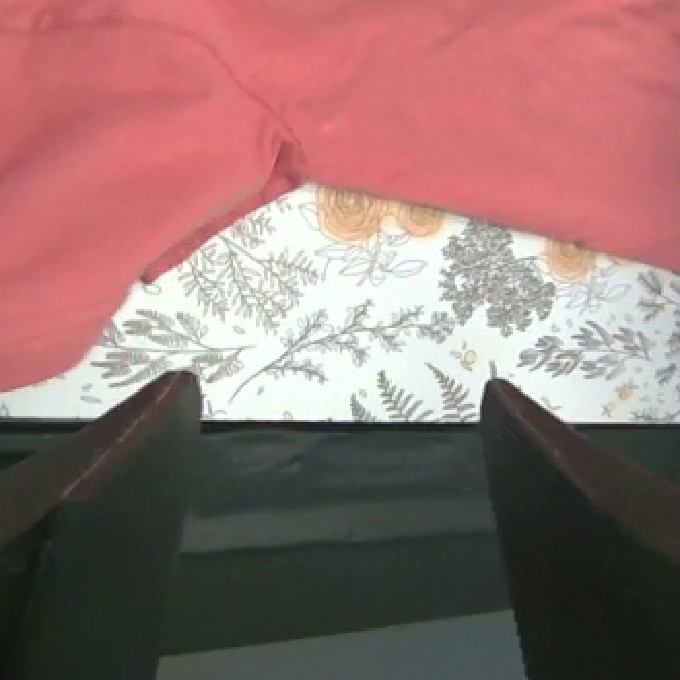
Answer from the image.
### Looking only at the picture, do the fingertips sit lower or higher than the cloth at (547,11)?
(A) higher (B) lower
(B)

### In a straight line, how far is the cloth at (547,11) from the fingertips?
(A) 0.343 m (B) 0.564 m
(A)

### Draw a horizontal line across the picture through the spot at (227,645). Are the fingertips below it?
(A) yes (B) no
(B)

